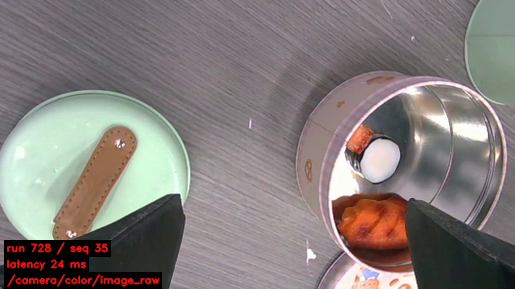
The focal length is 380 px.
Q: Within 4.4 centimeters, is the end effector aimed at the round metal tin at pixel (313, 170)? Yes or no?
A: no
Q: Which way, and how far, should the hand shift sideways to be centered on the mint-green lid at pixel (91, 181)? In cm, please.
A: left by 11.6 centimeters
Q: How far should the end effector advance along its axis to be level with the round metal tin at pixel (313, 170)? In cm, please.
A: 7.1 centimeters
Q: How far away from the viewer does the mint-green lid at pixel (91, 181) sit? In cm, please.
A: 21.3 centimeters
